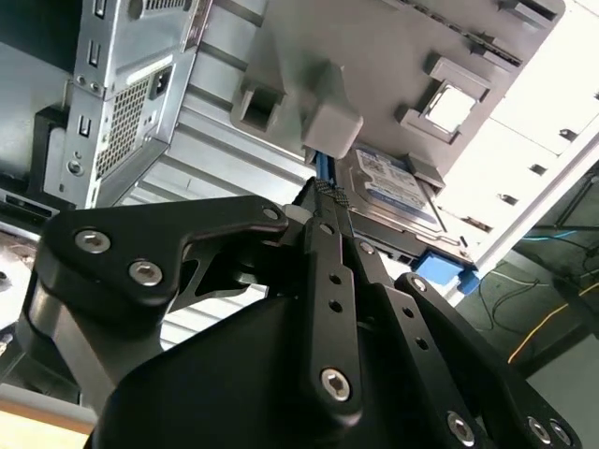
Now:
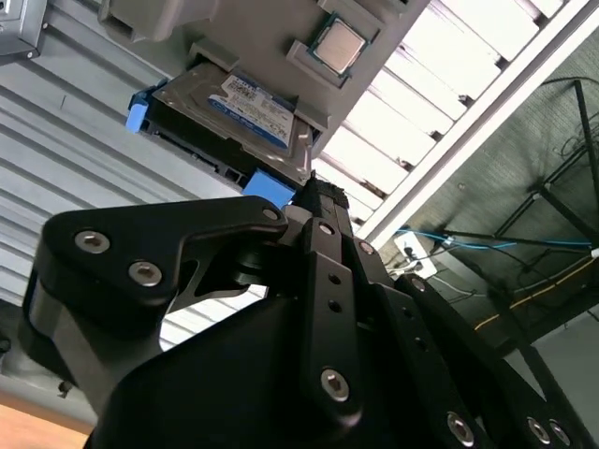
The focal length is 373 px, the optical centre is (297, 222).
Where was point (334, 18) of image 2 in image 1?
[445, 85]
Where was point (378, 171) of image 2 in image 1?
[480, 207]
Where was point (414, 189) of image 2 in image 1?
[517, 220]
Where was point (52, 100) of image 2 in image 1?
[180, 184]
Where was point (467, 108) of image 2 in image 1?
[570, 141]
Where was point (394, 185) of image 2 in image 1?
[497, 219]
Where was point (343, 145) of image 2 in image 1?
[449, 189]
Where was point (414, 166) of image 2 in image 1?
[516, 200]
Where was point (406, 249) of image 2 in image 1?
hidden
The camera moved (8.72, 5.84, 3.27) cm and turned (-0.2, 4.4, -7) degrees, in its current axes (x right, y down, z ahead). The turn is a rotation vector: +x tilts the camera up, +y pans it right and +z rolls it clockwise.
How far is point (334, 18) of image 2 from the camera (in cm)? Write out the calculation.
Same point in image 1: (445, 85)
Lens distortion: small
Corrected for the turn = (445, 85) rotated by (0.2, -4.4, 7) degrees = (428, 104)
Parallax in x = 428 - 334 = 94 px
Pixels from centre = 428 - 297 = 131 px
Depth = (focal length * move right - pixels from centre * move ahead) / parallax = (373 * 8.72 - 131 * 3.27) / 94 = (3252.56 - 428.37) / 94 = 2824.19 / 94 = 30.0 cm
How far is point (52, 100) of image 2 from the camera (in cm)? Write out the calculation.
Same point in image 1: (180, 184)
Lens distortion: small
Corrected for the turn = (180, 184) rotated by (0.2, -4.4, 7) degrees = (154, 165)
Parallax in x = 154 - 52 = 102 px
Pixels from centre = 154 - 297 = -143 px
Depth = (focal length * move right - pixels from centre * move ahead) / parallax = (373 * 8.72 - (-143) * 3.27) / 102 = (3252.56 - (-467.61)) / 102 = 3720.17 / 102 = 36.5 cm
